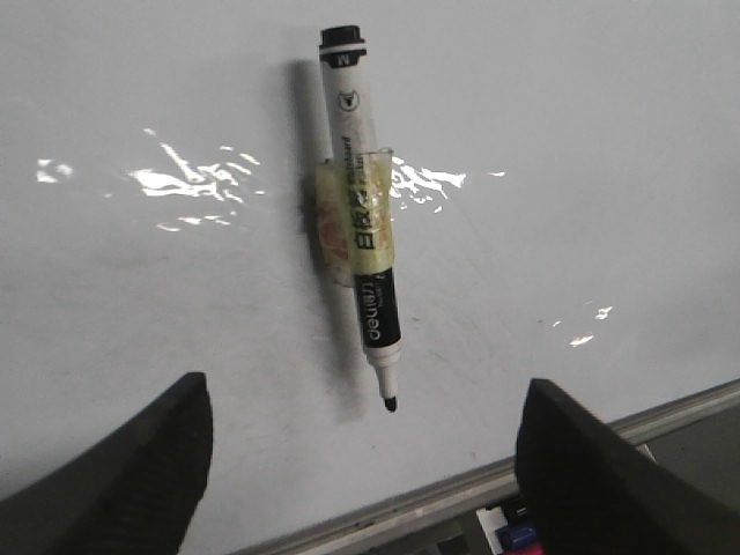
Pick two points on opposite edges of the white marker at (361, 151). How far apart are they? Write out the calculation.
Real size ≈ 12.2 cm
Opposite edges: (342, 27), (396, 380)
Apparent size = √((396 − 342)² + (380 − 27)²) = 357 px
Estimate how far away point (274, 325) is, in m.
0.21
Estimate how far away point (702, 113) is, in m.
0.32
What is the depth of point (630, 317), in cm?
32.2
